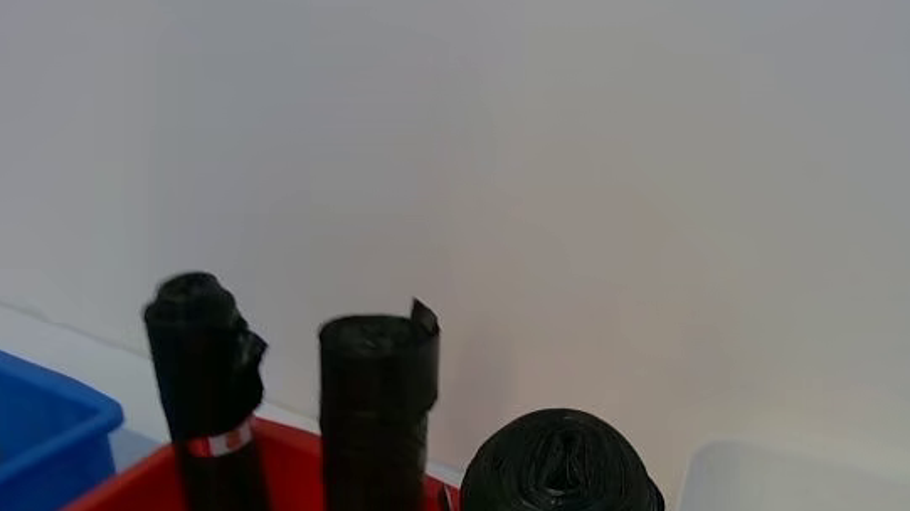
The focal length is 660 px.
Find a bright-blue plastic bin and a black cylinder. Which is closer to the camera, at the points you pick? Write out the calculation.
Bright-blue plastic bin: pixel (29, 400), depth ≈ 36.8 cm
Black cylinder: pixel (377, 358), depth ≈ 24.7 cm
Depths: 24.7 < 36.8
Closer to the camera: black cylinder
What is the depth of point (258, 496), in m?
0.330
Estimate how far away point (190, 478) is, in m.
0.311
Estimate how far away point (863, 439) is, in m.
0.328
